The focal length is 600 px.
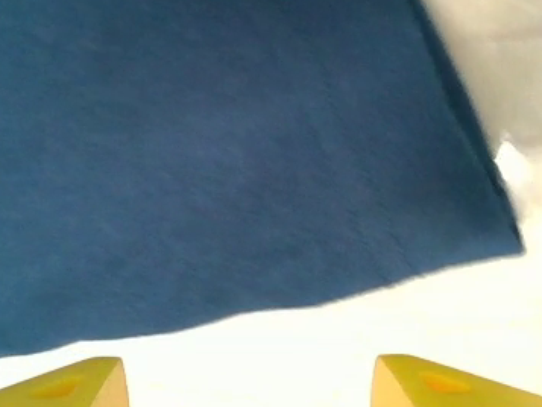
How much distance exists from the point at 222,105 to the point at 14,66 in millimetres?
46

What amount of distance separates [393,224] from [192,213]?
0.144 feet

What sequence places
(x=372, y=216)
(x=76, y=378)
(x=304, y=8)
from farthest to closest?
1. (x=372, y=216)
2. (x=304, y=8)
3. (x=76, y=378)

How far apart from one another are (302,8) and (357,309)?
7.0 centimetres

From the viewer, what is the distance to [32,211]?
0.14 m

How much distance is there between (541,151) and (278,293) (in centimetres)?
6.5

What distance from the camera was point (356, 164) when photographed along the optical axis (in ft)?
0.39

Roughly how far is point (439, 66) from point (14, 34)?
0.08 m

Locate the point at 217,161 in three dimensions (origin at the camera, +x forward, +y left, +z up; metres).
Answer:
(0.125, 0.011, 0.009)

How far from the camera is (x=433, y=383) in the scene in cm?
8.3

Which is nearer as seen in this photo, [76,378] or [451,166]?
[76,378]

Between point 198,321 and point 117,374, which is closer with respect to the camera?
point 117,374

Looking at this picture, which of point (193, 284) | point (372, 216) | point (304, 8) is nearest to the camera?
point (304, 8)

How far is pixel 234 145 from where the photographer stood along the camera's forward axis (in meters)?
0.12

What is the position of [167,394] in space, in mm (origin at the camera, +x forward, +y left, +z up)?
(171, 29, -54)

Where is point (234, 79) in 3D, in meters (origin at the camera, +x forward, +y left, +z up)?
(0.114, 0.007, 0.024)

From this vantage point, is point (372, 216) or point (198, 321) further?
point (198, 321)

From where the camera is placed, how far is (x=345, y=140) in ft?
0.38

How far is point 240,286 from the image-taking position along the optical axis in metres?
0.14

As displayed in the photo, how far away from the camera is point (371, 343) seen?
0.14 meters

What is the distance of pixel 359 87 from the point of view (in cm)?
11.1

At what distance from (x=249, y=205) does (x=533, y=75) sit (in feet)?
0.20

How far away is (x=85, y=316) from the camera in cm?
16.0
